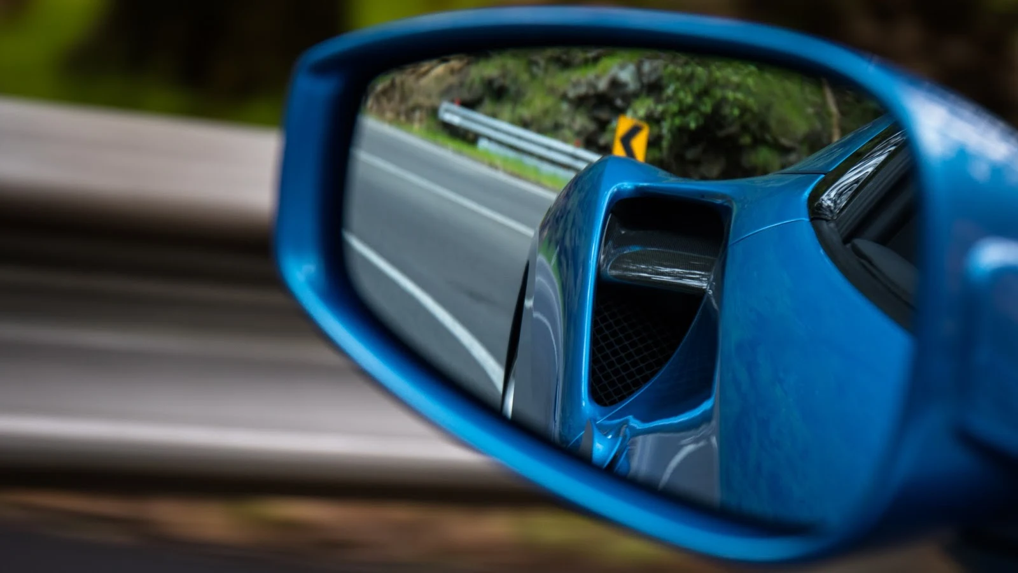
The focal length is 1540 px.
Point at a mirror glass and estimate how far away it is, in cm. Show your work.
Pixel: (648, 264)
Edge pixels: (359, 137), (904, 374)
Size in the image = √((904 − 359)² + (374 − 137)²) = 594 px
Real size ≈ 17.0 cm
Distance from the camera = focal length × real size / size in the image = 1540 × 17.0 / 594 = 44.1 cm
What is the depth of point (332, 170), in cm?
49.0
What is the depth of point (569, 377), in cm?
45.8
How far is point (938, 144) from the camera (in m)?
0.306
